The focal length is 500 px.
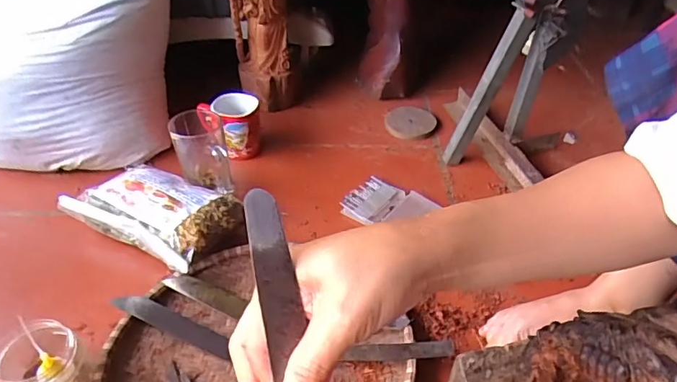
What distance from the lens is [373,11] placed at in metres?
0.99

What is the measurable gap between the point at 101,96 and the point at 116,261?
27.6 cm

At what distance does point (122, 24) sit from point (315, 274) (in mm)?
747

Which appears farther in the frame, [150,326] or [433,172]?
[433,172]

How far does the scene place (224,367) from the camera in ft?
1.87

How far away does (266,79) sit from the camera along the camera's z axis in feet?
3.18

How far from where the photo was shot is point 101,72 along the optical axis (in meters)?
0.82

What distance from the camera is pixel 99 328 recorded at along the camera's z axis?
62.5 centimetres

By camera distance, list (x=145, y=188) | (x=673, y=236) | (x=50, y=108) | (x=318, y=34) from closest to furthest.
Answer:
(x=673, y=236) → (x=145, y=188) → (x=50, y=108) → (x=318, y=34)

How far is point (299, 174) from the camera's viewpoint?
84.4cm

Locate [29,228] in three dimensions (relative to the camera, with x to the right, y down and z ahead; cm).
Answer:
(-44.7, 5.6, 75.6)

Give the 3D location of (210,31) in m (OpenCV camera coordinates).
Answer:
(-0.250, -0.315, 1.023)

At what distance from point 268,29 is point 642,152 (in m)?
0.74

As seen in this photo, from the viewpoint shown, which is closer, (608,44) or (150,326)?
(150,326)

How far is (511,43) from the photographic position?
0.73 meters

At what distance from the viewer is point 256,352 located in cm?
24.5

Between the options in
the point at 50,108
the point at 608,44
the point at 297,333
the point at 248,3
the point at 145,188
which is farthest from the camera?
the point at 608,44

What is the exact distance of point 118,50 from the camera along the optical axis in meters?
0.83

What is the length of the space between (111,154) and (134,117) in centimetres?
7.1

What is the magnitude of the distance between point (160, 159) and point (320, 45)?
0.41m

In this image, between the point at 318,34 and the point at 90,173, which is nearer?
the point at 90,173

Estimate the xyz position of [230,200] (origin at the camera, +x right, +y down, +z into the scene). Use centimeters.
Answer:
(-15.2, 1.4, 72.0)

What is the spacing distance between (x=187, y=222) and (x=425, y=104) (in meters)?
0.55
